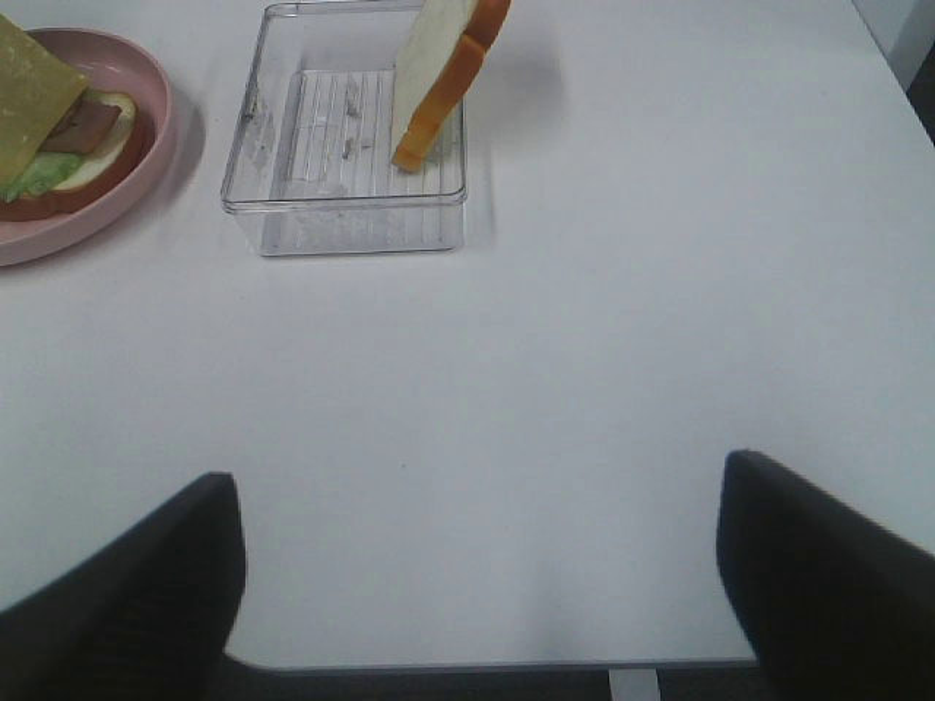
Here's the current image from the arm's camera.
| the bread at (453, 35) from fingertips, gripper axes | left: 0.0 in; up: 3.0 in; forward: 13.1 in |
